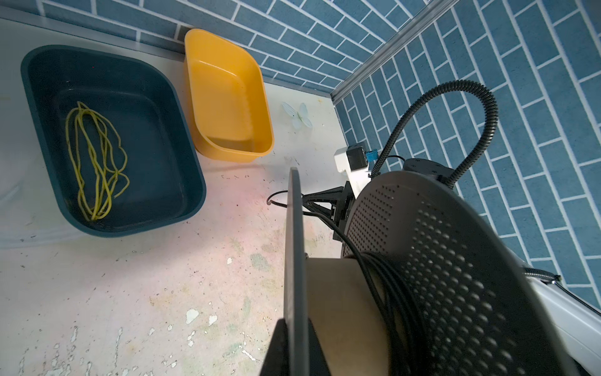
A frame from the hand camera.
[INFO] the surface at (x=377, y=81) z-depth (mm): 730
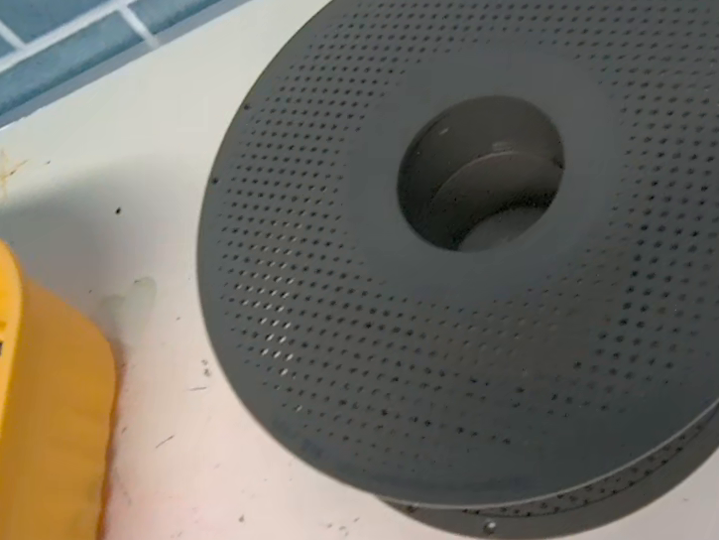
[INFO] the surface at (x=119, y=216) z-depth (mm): 375
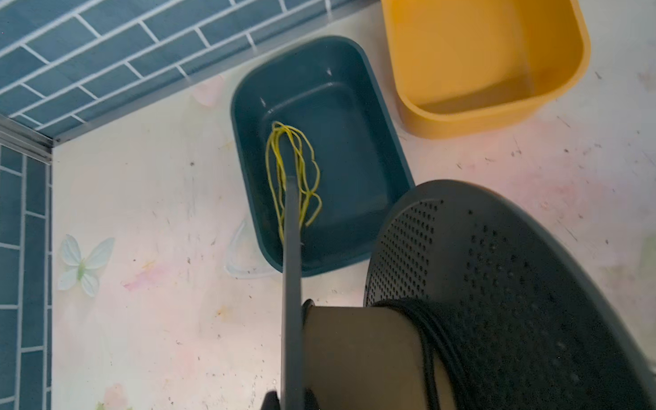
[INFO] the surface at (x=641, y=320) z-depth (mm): 305
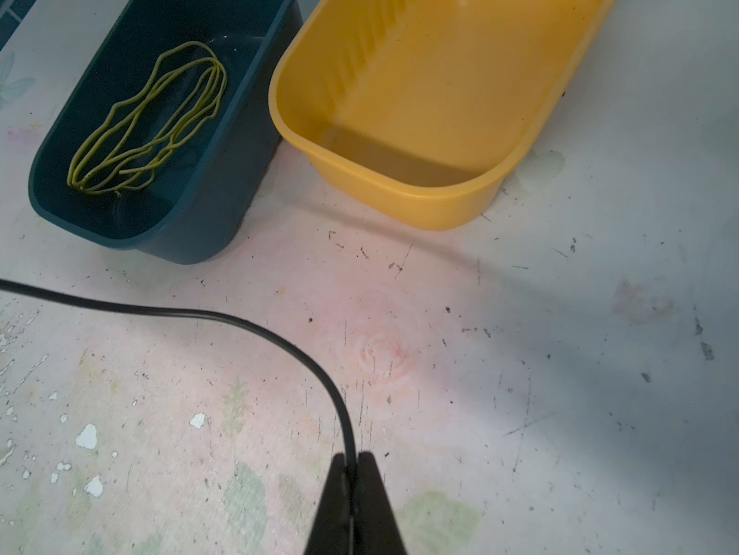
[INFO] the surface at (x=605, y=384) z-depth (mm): 180
